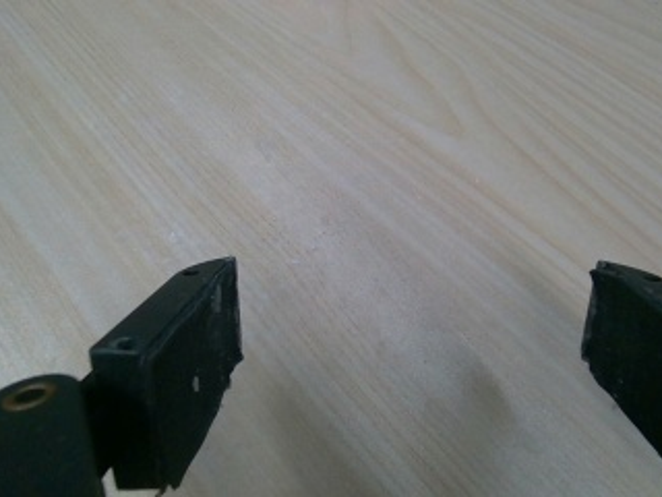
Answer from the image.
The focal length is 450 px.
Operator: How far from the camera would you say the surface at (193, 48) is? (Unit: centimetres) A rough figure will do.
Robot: Its depth is about 17 centimetres.
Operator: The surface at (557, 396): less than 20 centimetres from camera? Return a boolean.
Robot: true
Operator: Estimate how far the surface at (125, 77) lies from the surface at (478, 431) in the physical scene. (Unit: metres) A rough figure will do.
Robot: Straight line: 0.16 metres.
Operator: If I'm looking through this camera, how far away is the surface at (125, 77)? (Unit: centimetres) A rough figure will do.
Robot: Looks like 16 centimetres.
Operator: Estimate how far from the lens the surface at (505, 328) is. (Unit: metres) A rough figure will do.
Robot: Roughly 0.13 metres from the viewpoint.
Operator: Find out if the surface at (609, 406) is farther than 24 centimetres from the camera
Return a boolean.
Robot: false
